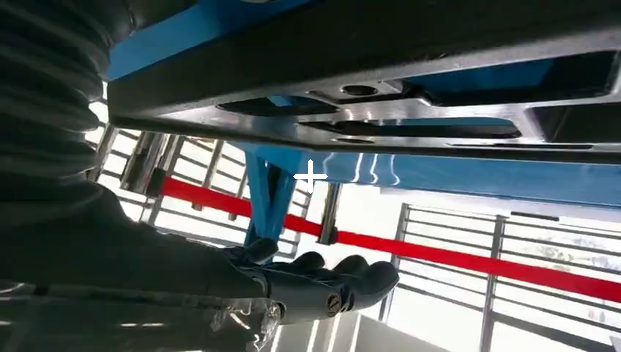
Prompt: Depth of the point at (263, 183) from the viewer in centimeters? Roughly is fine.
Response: 48

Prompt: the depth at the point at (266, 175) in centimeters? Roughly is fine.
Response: 49

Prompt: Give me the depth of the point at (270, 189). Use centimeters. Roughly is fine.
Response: 51

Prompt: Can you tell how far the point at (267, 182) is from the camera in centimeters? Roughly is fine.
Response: 49

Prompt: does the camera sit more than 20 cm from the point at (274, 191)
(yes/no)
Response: yes

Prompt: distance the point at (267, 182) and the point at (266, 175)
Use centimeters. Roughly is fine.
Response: 1

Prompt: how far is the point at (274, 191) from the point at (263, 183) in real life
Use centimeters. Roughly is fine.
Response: 3

